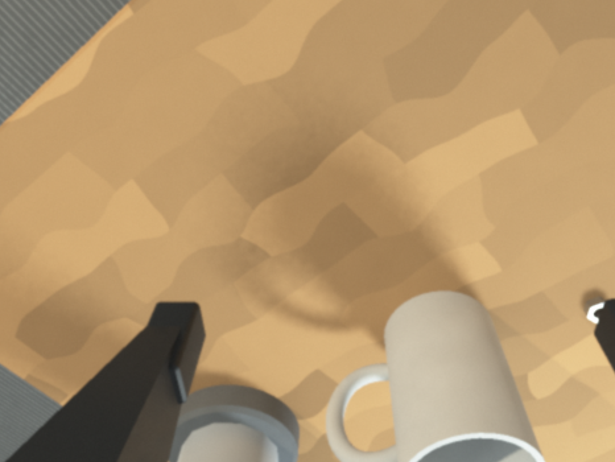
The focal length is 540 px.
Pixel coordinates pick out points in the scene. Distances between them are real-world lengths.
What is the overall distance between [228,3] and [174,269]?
0.487 feet

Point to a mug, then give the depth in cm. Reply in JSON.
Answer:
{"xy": [446, 405], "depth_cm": 24.3}

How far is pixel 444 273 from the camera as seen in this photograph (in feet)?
1.004

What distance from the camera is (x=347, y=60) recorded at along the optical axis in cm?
24.8

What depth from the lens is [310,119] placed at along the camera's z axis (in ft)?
0.864

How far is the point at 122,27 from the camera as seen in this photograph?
0.807 feet

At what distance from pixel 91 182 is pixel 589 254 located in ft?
0.891

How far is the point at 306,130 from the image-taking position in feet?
0.873

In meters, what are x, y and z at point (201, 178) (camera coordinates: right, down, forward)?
(-0.054, -0.027, 0.283)

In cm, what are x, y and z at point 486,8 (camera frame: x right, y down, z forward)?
(7.8, -9.7, 23.3)

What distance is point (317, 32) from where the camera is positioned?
0.242 metres

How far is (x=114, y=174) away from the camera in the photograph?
0.284 m

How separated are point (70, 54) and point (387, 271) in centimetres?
80.6

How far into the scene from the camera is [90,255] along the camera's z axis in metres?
0.311

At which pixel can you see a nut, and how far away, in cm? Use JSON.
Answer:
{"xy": [591, 306], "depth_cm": 30.5}
